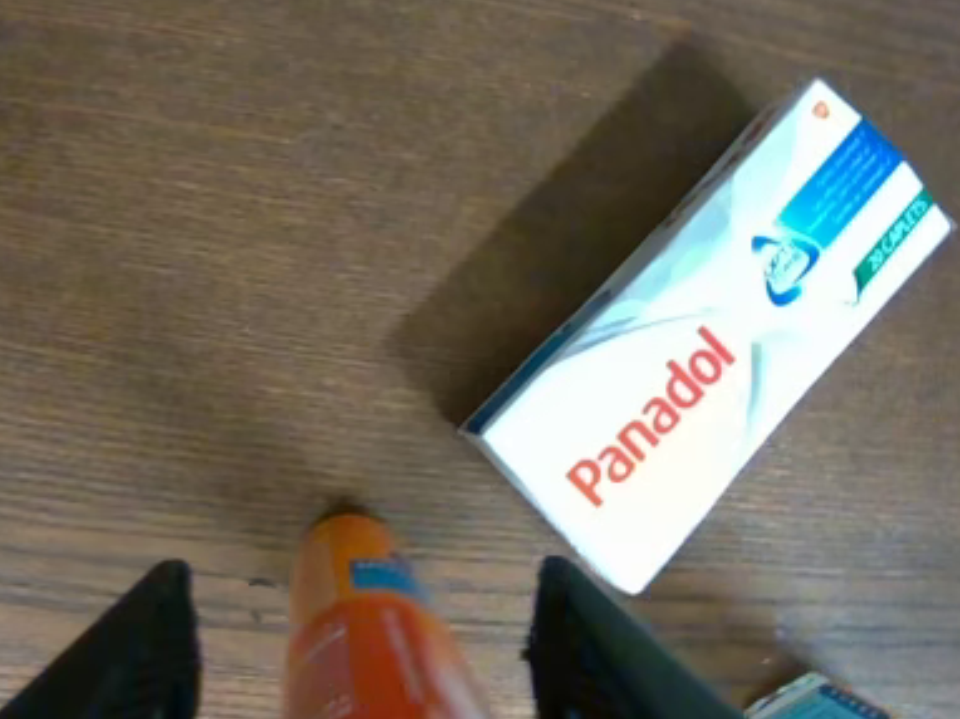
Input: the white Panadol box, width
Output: 5.1cm
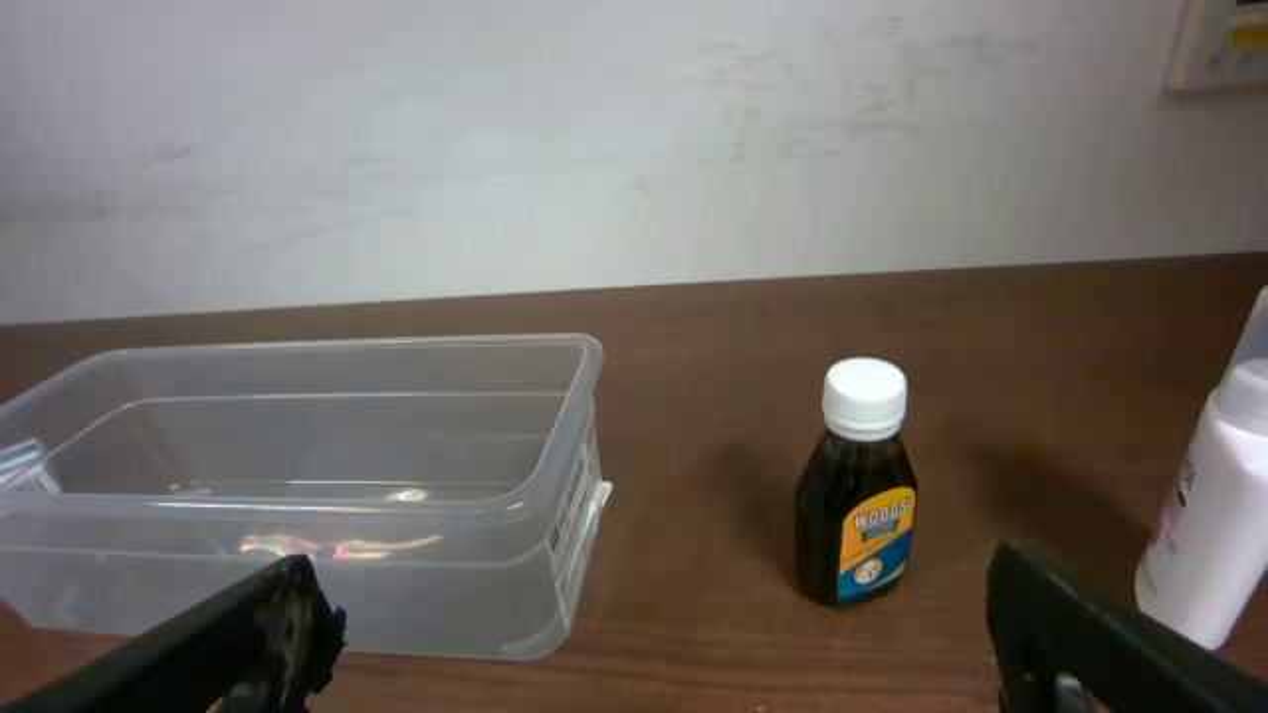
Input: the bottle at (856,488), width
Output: 4.6cm
